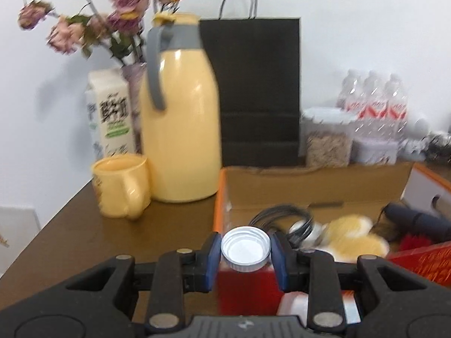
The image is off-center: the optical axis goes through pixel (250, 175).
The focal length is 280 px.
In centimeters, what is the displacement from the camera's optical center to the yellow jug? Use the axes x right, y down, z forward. (-10.4, -6.4, 43.2)
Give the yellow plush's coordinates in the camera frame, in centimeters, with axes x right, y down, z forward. (10.9, 6.7, 26.9)
